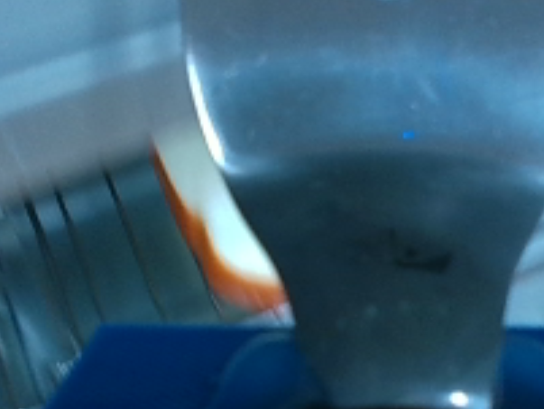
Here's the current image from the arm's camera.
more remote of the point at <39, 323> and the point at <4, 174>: The point at <39, 323>
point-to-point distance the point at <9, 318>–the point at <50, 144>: 11 cm
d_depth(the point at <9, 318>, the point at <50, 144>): 9 cm
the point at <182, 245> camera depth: 28 cm
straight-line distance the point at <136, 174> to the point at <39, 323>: 6 cm
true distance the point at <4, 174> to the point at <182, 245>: 11 cm
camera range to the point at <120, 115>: 19 cm
